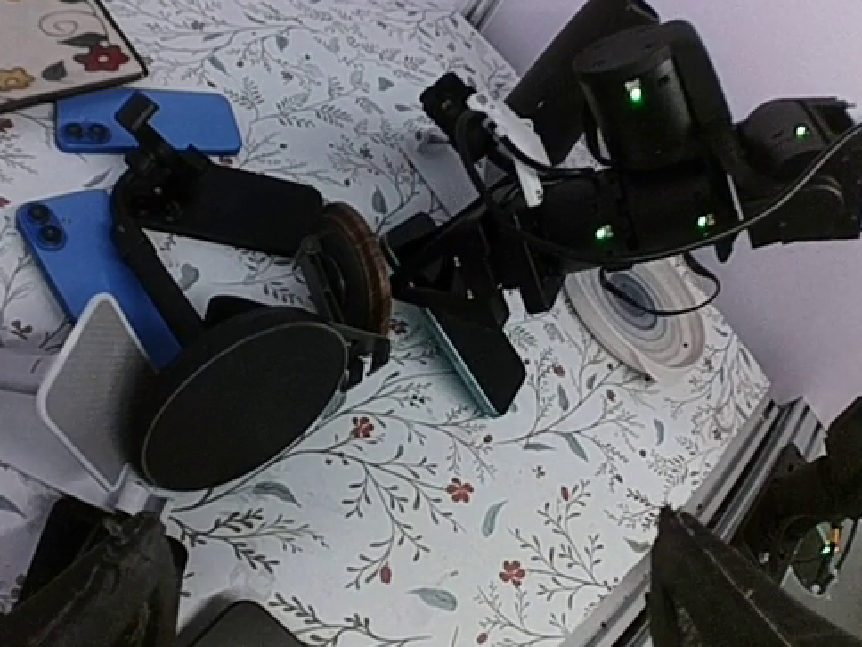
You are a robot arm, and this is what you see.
Sideways move to line up with the matte black folding stand at pixel column 232, row 403, please.
Answer: 3 inches left
For alignment with the blue phone at pixel column 66, row 230, is a left correction of the hand required?
Answer: yes
From the tips of the fingers, how far forward along the approach axis is the blue phone at pixel column 66, row 230?
Answer: 9 inches
How far ahead of your fingertips is the matte black folding stand at pixel column 232, row 403, counting only the way the gripper faces?
Answer: 5 inches
